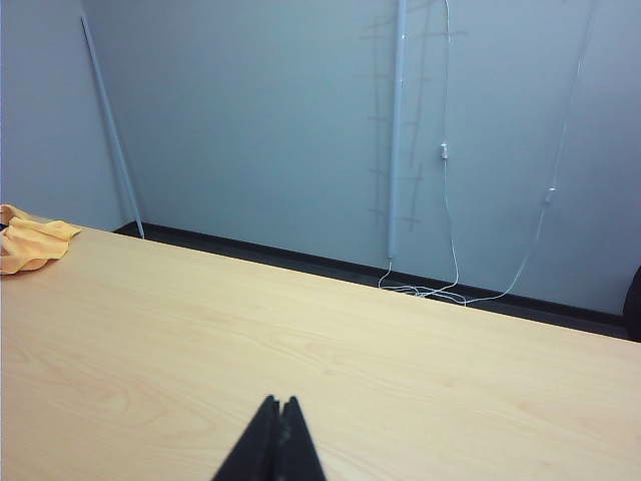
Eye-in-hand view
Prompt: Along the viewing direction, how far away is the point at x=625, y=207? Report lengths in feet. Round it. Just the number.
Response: 6

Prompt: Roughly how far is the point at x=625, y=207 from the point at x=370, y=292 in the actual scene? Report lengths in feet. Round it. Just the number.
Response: 5

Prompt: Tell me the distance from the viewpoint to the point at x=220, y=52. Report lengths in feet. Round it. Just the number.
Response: 7

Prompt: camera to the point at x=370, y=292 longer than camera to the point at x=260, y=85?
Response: no

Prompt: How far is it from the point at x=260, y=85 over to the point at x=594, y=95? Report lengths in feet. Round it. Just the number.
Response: 5

